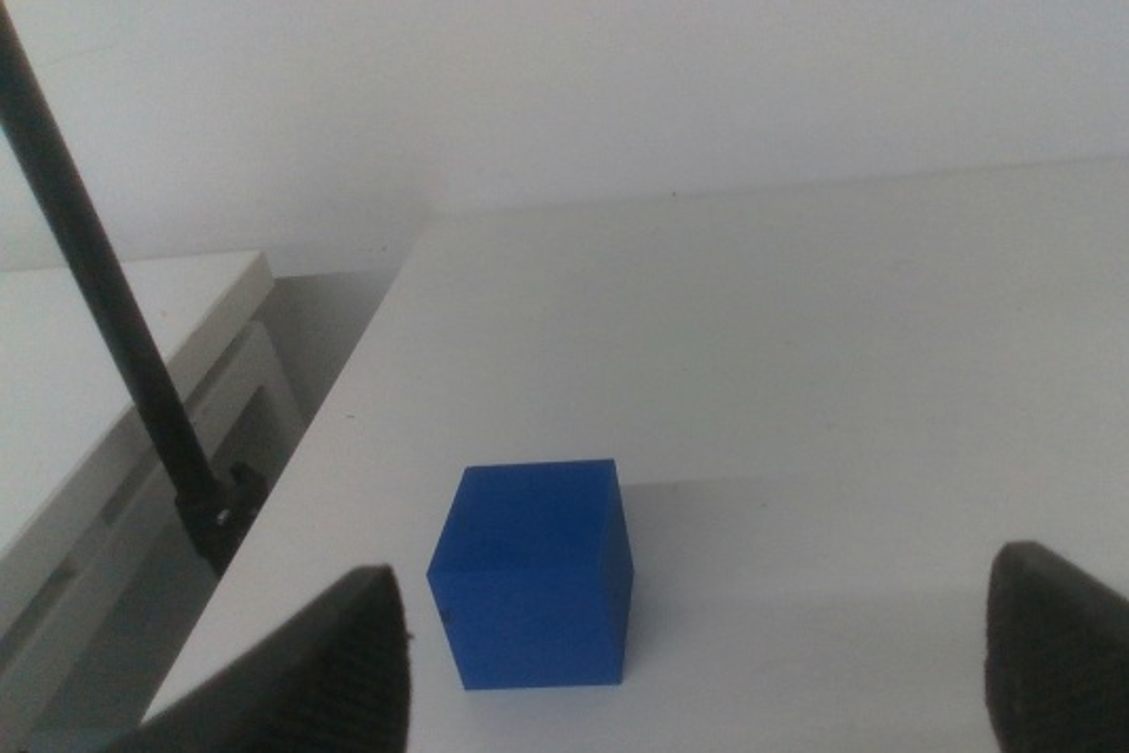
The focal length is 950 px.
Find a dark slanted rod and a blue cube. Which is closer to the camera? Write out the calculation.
Dark slanted rod: at (106, 298), depth ≈ 39.6 cm
Blue cube: at (532, 574), depth ≈ 25.2 cm
Comparison: 25.2 < 39.6
Closer: blue cube
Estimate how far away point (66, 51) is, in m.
0.565
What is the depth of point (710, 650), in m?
0.292
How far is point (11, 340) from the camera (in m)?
0.509
